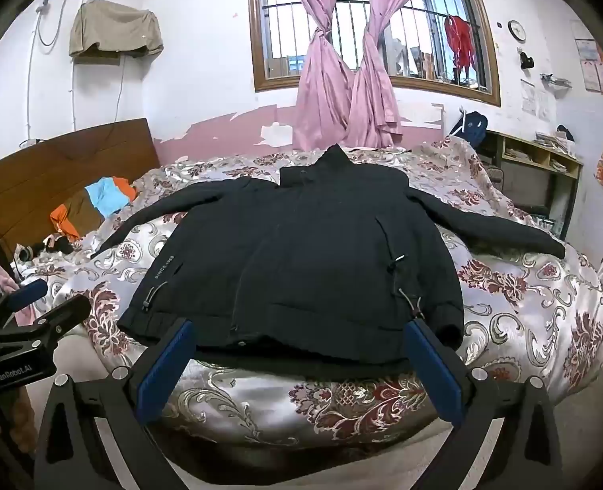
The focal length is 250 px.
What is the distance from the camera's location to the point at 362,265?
0.966ft

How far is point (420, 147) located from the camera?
1.296 meters

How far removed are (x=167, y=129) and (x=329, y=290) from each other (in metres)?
1.857

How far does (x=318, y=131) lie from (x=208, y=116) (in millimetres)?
773

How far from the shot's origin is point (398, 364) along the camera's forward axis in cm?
21.6

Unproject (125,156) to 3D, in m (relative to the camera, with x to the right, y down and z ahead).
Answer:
(-1.129, -0.580, 1.205)

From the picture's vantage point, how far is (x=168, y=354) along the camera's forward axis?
0.252 ft

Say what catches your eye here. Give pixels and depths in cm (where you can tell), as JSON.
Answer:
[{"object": "large black jacket", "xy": [304, 261], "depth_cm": 30.1}, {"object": "low shelf", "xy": [535, 173]}, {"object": "shiny floral bedspread", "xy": [515, 301]}]

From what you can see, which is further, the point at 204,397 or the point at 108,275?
the point at 108,275

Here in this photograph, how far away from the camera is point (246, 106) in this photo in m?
1.414

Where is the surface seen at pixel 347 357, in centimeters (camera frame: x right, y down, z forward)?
(4.5, 10.9, 21.9)

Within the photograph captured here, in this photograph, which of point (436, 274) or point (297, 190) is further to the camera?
point (297, 190)

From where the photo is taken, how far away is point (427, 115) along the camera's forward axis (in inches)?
51.42

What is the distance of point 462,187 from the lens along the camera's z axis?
0.882m

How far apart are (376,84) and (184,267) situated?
148.5 centimetres

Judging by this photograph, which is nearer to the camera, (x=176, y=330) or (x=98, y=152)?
(x=176, y=330)

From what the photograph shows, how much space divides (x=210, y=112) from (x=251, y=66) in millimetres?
425

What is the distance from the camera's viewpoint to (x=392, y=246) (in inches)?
13.42
